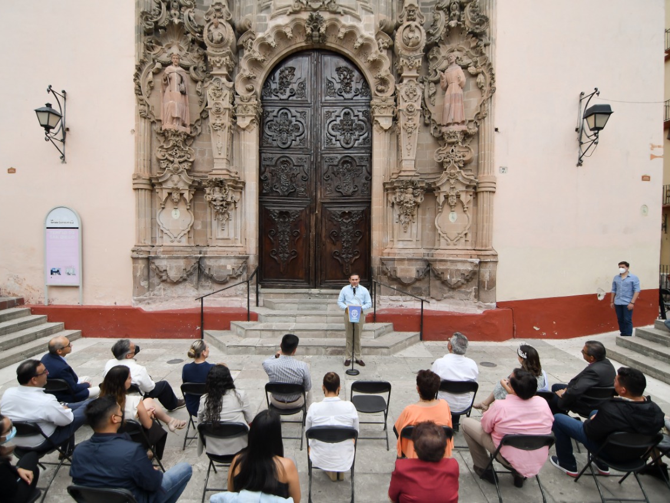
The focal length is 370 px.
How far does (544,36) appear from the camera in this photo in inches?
324

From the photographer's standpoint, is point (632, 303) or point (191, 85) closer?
point (632, 303)

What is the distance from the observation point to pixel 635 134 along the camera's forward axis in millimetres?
8520

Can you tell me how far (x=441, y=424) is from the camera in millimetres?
3036

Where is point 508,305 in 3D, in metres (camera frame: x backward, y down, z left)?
(-8.16, 1.16, -3.78)

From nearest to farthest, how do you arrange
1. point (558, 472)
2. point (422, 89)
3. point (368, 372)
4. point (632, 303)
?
point (558, 472), point (368, 372), point (632, 303), point (422, 89)

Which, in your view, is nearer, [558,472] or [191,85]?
[558,472]

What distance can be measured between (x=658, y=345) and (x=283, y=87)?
31.3ft

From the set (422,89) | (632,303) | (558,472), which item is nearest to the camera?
(558,472)

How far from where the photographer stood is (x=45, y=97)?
8.22m

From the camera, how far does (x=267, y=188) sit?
30.9 ft

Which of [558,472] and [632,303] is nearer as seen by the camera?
[558,472]

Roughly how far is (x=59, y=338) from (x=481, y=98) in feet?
28.6

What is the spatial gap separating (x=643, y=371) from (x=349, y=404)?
230 inches

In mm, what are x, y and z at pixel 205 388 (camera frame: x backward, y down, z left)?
(-3328, 1218, 1146)

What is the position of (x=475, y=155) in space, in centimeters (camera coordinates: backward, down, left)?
(-853, -219, -320)

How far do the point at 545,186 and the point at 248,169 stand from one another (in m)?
6.82

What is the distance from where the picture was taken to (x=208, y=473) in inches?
121

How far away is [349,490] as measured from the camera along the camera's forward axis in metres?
3.31

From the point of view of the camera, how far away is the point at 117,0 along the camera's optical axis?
823 cm

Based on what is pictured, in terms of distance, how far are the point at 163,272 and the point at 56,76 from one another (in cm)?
484

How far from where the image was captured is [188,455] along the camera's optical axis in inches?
152

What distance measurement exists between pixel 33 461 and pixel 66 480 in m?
0.77
